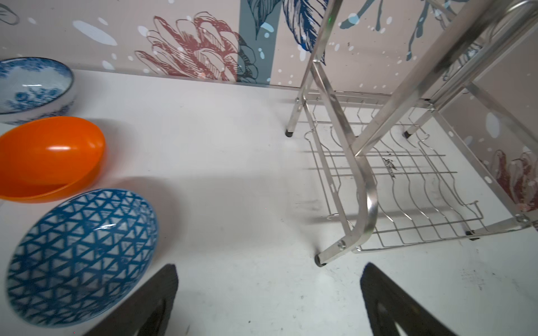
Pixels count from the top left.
If you stood opposite the camera facing the lens, which side is the blue triangle-patterned bowl at column 78, row 255 on, left or right?
right
Would the orange bowl at column 49, row 157 survive a crop that discards the right half of the image?
yes
